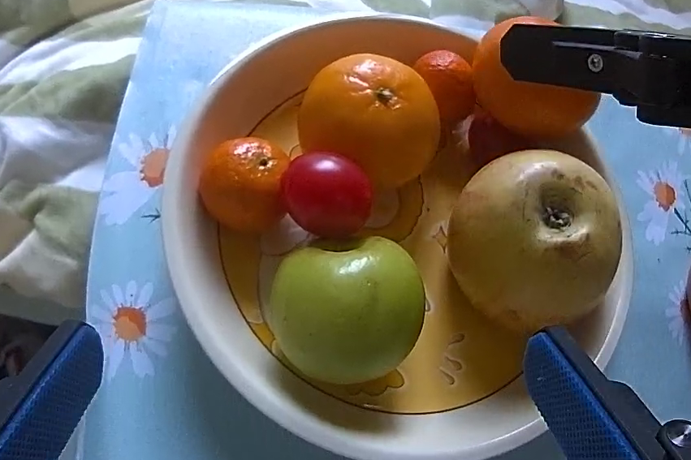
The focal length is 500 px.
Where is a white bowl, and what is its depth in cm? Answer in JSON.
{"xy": [271, 75], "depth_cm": 22.4}
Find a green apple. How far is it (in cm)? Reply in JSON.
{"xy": [348, 303], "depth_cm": 14.7}
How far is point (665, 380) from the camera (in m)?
0.199
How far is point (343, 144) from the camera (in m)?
0.187
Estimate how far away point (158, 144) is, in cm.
22.8
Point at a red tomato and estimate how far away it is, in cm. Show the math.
Position in the image: (326, 189)
Opposite edges: (282, 195), (372, 195)
Span in pixels = 372 - 282 = 90 px
Real span ≈ 3.1 cm
Distance from the camera = focal length · real span / span in pixels = 500 · 3.1 / 90 = 17.2 cm
